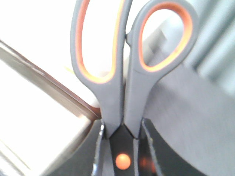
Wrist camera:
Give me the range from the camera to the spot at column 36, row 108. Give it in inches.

12.5 inches

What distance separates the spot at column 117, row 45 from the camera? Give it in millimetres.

107 millimetres

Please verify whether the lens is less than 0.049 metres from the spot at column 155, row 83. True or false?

false

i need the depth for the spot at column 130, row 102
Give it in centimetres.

11.2 centimetres

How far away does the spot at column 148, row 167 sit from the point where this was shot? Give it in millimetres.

80 millimetres

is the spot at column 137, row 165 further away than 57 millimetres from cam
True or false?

true

